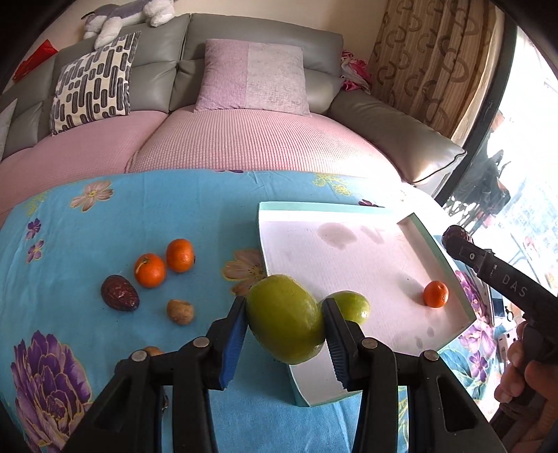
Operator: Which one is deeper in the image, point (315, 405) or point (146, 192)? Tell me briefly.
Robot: Probably point (146, 192).
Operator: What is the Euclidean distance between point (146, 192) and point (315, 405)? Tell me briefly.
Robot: Straight line: 341 millimetres.
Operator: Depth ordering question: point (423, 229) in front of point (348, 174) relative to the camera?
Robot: yes
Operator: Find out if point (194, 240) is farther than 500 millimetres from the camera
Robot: no
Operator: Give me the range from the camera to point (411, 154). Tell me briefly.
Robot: Roughly 547 millimetres.
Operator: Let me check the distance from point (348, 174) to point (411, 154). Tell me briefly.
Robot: Looks like 290 millimetres.
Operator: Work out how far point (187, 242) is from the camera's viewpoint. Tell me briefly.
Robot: Estimated at 207 millimetres.
